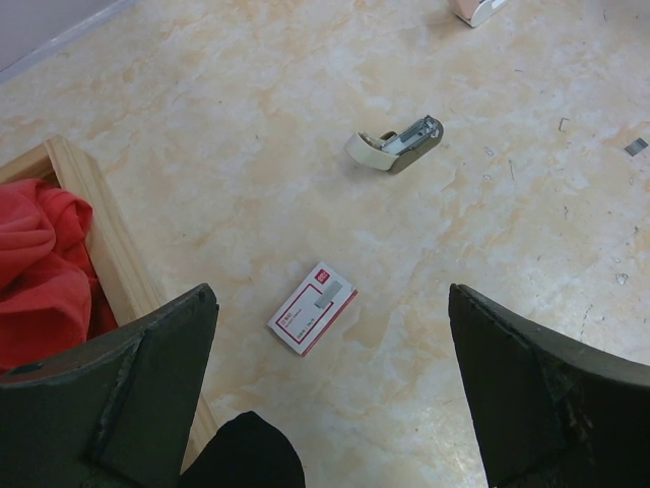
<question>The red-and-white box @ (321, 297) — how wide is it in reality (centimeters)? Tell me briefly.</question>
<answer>In reality, the red-and-white box @ (321, 297) is 3.9 cm wide.</answer>
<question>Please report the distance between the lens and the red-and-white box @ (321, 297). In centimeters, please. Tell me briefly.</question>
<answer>In camera coordinates, the red-and-white box @ (321, 297) has a depth of 32.0 cm.</answer>
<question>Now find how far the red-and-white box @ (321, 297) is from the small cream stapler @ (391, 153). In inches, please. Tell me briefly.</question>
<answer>The estimated distance from the red-and-white box @ (321, 297) to the small cream stapler @ (391, 153) is 5.3 in.</answer>
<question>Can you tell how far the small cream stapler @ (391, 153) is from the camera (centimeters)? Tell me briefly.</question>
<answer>From where the picture was taken, the small cream stapler @ (391, 153) is about 33.7 cm away.</answer>
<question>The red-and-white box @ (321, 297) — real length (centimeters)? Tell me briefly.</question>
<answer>The maximum extent of the red-and-white box @ (321, 297) is roughly 6.8 cm.</answer>
